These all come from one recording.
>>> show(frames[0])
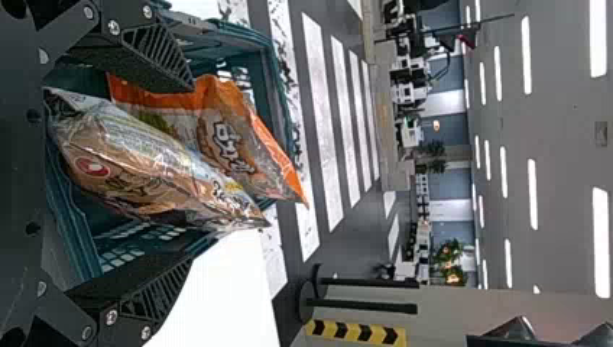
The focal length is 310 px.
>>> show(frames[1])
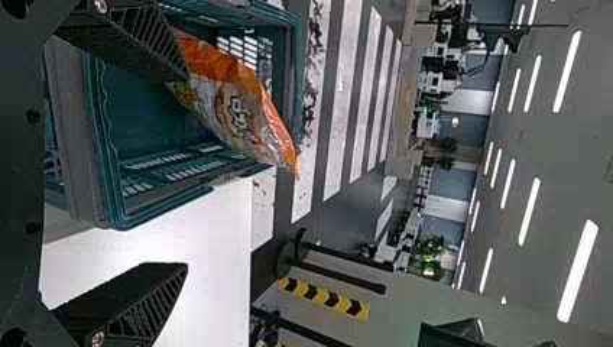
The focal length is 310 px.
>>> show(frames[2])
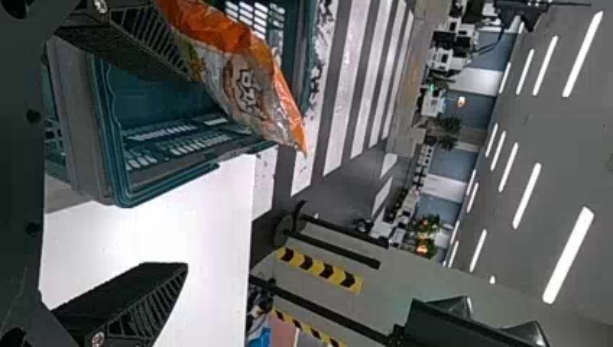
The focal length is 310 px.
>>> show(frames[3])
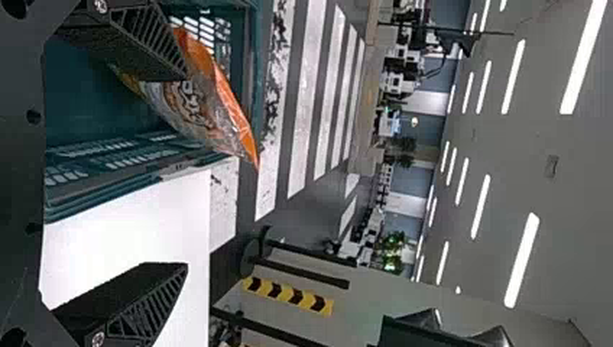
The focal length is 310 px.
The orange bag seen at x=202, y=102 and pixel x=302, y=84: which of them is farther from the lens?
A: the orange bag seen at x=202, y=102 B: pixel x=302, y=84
B

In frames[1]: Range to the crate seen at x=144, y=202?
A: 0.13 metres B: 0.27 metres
B

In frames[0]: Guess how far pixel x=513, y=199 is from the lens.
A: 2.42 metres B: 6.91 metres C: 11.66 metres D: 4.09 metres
B

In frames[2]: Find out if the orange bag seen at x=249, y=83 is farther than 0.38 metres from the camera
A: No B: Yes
A

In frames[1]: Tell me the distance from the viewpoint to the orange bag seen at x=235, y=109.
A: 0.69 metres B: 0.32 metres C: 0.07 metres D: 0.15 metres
B

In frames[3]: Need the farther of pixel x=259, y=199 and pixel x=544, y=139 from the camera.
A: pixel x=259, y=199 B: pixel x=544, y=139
B

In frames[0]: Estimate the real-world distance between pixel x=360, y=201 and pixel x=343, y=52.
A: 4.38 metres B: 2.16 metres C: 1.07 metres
B

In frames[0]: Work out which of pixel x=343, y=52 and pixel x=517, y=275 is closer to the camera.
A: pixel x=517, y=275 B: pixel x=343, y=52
B

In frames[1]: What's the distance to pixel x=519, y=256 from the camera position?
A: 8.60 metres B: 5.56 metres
B

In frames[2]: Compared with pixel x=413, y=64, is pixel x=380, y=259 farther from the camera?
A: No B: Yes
A

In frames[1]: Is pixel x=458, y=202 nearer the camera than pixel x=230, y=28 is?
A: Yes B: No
B

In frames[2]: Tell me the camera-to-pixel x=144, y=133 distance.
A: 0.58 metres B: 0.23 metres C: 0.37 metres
C

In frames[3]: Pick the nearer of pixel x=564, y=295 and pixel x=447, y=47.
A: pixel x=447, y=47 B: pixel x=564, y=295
B

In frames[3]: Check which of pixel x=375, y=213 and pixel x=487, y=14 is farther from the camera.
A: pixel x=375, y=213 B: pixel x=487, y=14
A

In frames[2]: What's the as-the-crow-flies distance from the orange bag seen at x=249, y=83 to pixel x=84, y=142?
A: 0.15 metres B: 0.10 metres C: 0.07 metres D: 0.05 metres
A

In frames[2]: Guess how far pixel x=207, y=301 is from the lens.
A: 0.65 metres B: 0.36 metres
A

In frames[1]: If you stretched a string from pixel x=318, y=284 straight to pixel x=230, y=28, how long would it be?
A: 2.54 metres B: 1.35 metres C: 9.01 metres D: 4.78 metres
A

